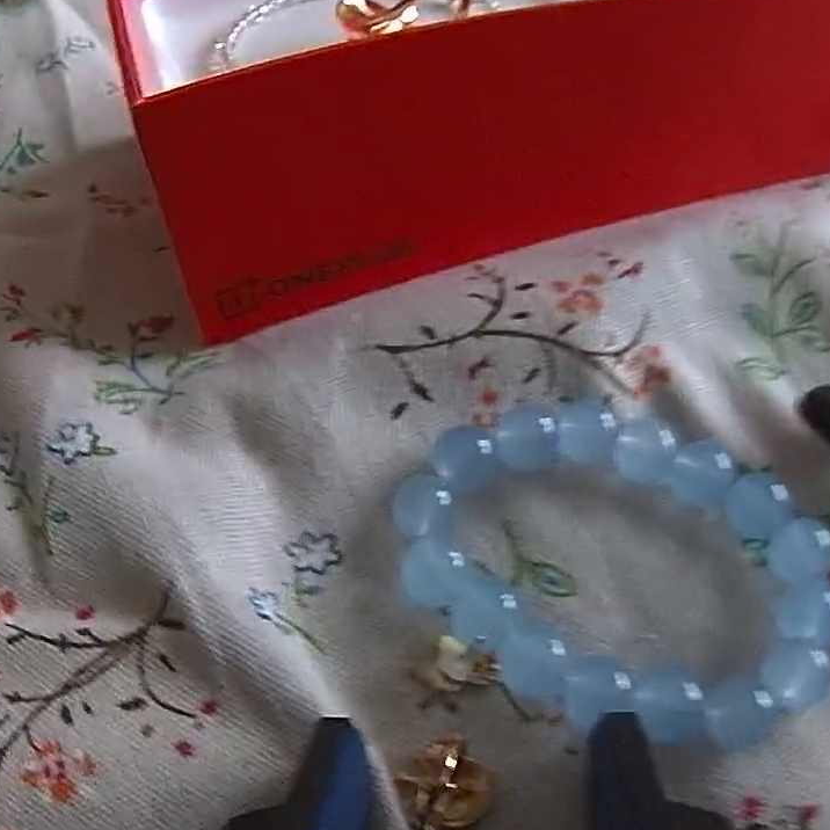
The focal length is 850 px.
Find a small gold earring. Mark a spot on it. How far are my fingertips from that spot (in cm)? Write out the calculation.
Where the fingertips would meet: at (484, 722), depth ≈ 13.1 cm
Small gold earring: at (446, 773), depth ≈ 12.0 cm
Forward = object depth − fingertip depth = 12.0 − 13.1 = -1.1 cm
Right of the fingertips ≈ -0.6 cm
Down from the fingertips ≈ 0.5 cm
Distance = √(forward² + right² + down²) = √((-1.1)² + (-0.6)² + 0.5²) = 1.3 cm
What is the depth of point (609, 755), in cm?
10.7
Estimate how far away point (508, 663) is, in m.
0.130
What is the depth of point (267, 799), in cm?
11.7
